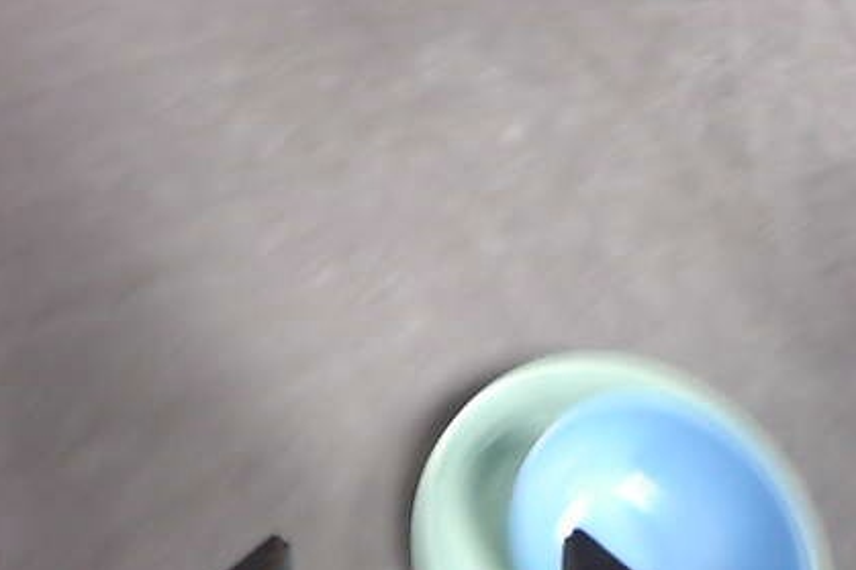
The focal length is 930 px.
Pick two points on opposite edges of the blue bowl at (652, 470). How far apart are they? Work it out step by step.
Physical span ≈ 13.3 cm
Opposite edges: (513, 491), (805, 549)
Span in pixels = √((805 - 513)² + (549 - 491)²) = 298 px
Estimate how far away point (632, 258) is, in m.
0.555
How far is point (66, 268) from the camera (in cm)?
47.4
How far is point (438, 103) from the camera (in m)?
0.585
